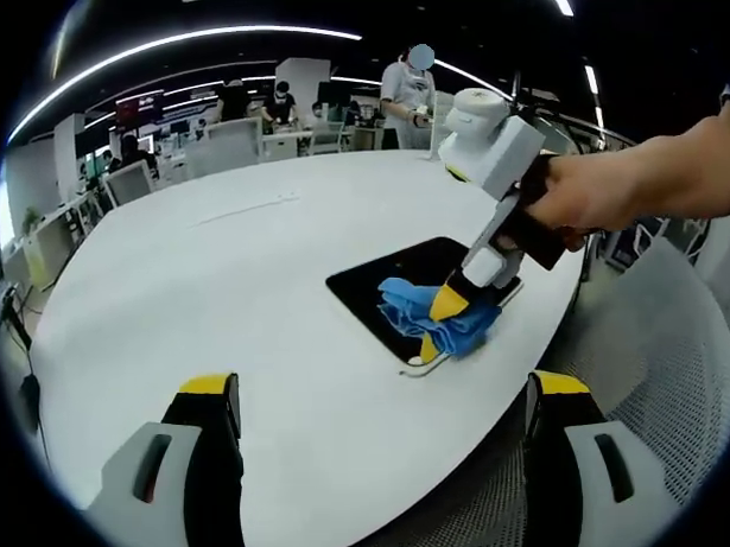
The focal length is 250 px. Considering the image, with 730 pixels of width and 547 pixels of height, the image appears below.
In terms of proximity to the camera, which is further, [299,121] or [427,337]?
[299,121]

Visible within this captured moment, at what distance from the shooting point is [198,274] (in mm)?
341

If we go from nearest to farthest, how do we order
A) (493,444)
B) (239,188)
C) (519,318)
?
(493,444)
(519,318)
(239,188)

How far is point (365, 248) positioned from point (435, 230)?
0.510ft

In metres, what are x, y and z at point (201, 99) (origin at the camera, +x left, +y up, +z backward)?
(3.063, 3.166, -3.022)

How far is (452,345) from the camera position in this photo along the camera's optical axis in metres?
0.216

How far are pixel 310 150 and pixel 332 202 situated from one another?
2933 mm

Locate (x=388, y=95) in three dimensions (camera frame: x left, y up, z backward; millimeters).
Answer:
(-144, 1205, -1391)

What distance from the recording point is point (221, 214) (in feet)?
1.806

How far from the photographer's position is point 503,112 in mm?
131

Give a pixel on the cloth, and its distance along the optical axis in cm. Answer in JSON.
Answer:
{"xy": [459, 332], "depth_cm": 21.7}

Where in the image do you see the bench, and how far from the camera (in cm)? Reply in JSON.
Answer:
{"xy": [227, 301], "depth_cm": 29.2}

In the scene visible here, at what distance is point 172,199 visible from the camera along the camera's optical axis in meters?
0.738

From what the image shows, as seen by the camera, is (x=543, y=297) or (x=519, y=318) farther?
(x=543, y=297)

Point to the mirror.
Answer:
(399, 290)

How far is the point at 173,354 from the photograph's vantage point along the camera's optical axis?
214 millimetres

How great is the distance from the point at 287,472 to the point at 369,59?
19.019 feet

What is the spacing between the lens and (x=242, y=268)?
35.4 cm

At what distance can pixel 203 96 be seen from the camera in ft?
9.919

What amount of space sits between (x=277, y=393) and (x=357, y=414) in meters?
0.073
